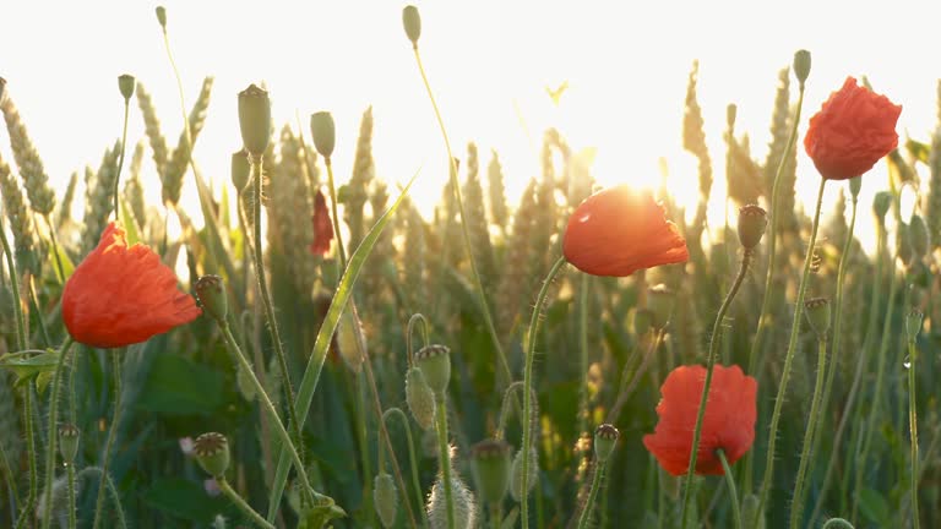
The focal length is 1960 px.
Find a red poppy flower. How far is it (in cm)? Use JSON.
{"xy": [123, 295], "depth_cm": 67.0}
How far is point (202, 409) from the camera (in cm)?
96.8
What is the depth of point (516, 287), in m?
0.988
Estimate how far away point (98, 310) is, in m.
0.669
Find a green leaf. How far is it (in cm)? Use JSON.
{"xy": [326, 339], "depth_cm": 68.0}
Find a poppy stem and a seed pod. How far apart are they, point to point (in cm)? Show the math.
Poppy stem: at (789, 359), depth ≈ 70.5 cm
Seed pod: at (419, 398), depth ≈ 70.5 cm
Difference across the image ≈ 13.4 cm
Depth difference = 70.5 − 70.5 = 0.0 cm
Distance = √(difference across the image² + depth difference²) = √(13.4² + 0.0²) = 13.4 cm
